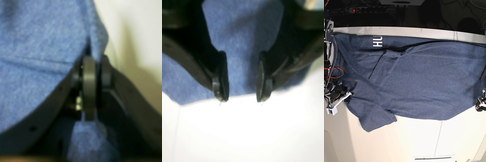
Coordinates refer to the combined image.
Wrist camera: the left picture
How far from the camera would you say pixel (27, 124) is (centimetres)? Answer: 6.3 cm
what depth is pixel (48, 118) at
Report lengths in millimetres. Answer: 65 mm
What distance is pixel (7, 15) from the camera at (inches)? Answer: 5.9 in
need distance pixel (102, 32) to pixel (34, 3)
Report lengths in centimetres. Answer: 7.3 cm
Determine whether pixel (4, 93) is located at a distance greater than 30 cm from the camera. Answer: no
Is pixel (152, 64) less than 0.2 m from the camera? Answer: yes
